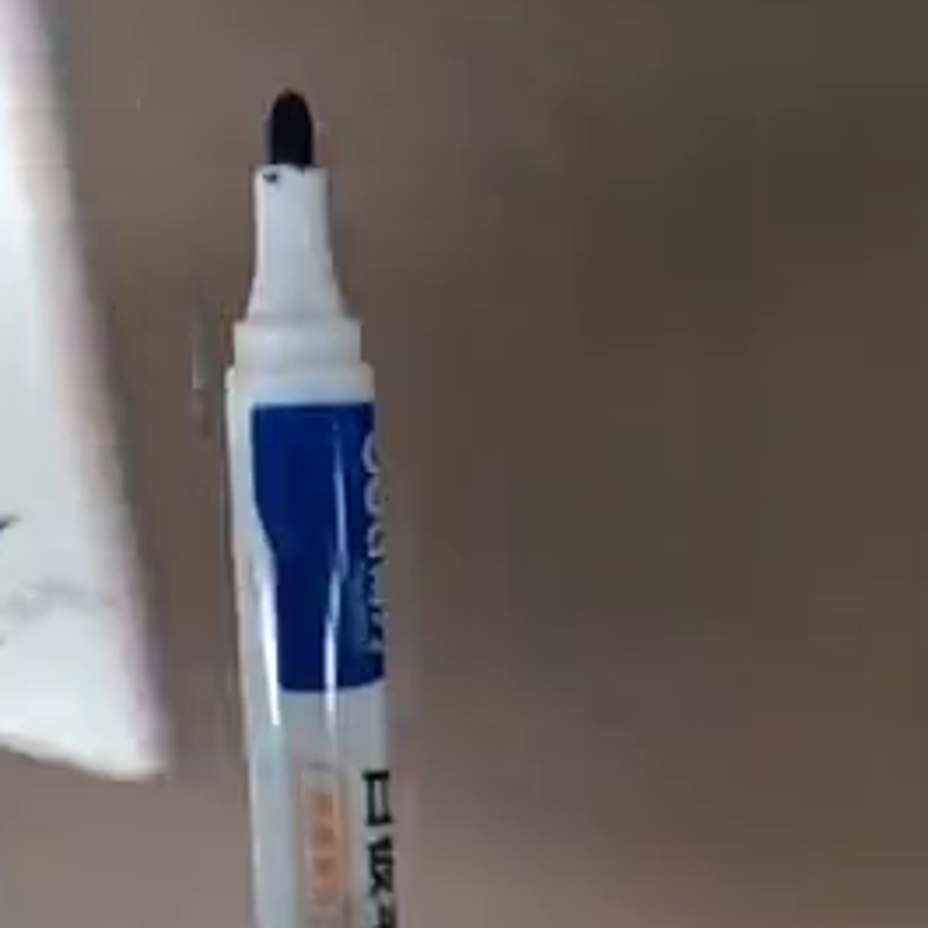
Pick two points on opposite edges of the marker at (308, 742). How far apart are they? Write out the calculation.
Physical size ≈ 1.3 cm
Endpoints: (247, 746), (387, 739)
Size in the image = sqrt((387 - 247)^2 + (746 - 739)^2) = 140 px
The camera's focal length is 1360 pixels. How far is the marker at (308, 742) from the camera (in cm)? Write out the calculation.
Distance from the camera = focal length * physical size / size in the image = 1360 * 1.3 / 140 = 12.6 cm
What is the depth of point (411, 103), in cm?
23.4
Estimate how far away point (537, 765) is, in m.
0.311
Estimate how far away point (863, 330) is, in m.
0.222
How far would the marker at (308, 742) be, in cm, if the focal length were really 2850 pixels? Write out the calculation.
Distance from the camera = focal length * physical size / size in the image = 2850 * 1.3 / 140 = 26.5 cm
